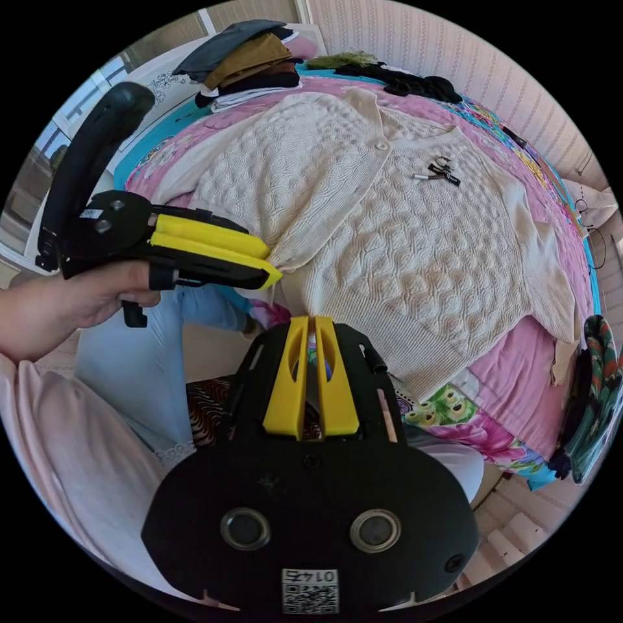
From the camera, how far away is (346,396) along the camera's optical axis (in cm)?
6.9

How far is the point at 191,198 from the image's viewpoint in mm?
207

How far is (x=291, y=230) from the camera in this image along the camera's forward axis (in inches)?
7.25

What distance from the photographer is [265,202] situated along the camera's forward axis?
0.194 metres

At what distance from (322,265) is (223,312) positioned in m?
0.427

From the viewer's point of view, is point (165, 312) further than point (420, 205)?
Yes

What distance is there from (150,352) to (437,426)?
0.428 meters

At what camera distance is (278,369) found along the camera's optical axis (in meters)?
0.081

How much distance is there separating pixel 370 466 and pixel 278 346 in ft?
0.223

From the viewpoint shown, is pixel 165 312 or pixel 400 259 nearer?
pixel 400 259

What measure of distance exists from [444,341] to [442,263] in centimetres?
8.2

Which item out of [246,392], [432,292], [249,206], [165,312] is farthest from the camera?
[165,312]

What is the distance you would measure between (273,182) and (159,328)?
0.284m

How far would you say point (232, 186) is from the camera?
0.202 meters

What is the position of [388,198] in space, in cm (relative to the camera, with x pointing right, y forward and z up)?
(9.0, 17.9, 14.2)

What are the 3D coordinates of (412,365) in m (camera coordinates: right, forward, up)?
(0.102, 0.168, -0.047)

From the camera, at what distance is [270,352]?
88mm

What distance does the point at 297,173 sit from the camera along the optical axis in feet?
0.639

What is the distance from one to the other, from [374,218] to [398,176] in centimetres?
9.3

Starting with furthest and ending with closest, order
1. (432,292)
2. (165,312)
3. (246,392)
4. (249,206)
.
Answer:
1. (165,312)
2. (249,206)
3. (432,292)
4. (246,392)

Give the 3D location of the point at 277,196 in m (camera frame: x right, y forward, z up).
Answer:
(-0.043, 0.192, 0.149)

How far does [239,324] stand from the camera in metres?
0.634

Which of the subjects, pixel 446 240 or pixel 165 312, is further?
pixel 165 312
